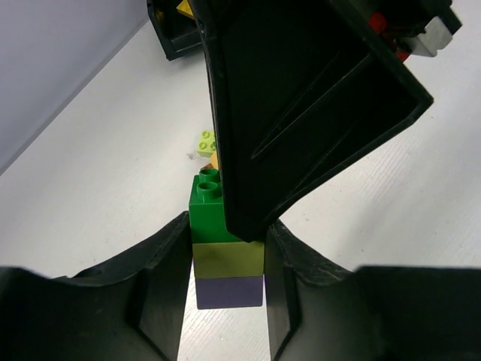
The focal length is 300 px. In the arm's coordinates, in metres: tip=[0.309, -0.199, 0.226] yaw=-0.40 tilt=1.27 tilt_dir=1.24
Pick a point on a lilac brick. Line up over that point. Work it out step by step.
Lilac brick: pixel (233, 292)
Going straight down, the gripper lands at: (226, 218)
Error right in the image ≈ 0.004 m
Error up in the image ≈ -0.035 m
Image right, in the arm's axes = (cos(yaw), sin(yaw)) = (cos(-0.40), sin(-0.40)) = (0.921, -0.389)
Image up, in the arm's axes = (-sin(yaw), cos(yaw)) = (0.389, 0.921)
Move = error right × image right + error up × image up = 0.004 × (0.921, -0.389) + (-0.035) × (0.389, 0.921) = (-0.010, -0.034) m
Target = tip + move = (0.309, -0.199) + (-0.010, -0.034) = (0.299, -0.233) m
Length of the move = √((-0.010)² + (-0.034)²) = 0.035 m
Lined up before moving (within 0.02 m)? 0.035 ≥ 0.02, so no
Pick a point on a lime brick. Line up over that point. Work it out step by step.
Lime brick: pixel (237, 259)
Going straight down, the gripper lands at: (226, 218)
Error right in the image ≈ 0.009 m
Error up in the image ≈ -0.022 m
Image right, in the arm's axes = (cos(yaw), sin(yaw)) = (cos(-0.40), sin(-0.40)) = (0.921, -0.389)
Image up, in the arm's axes = (-sin(yaw), cos(yaw)) = (0.389, 0.921)
Move = error right × image right + error up × image up = 0.009 × (0.921, -0.389) + (-0.022) × (0.389, 0.921) = (0.000, -0.024) m
Target = tip + move = (0.309, -0.199) + (0.000, -0.024) = (0.309, -0.223) m
Length of the move = √(0.000² + (-0.024)²) = 0.024 m
Lined up before moving (within 0.02 m)? 0.024 ≥ 0.02, so no
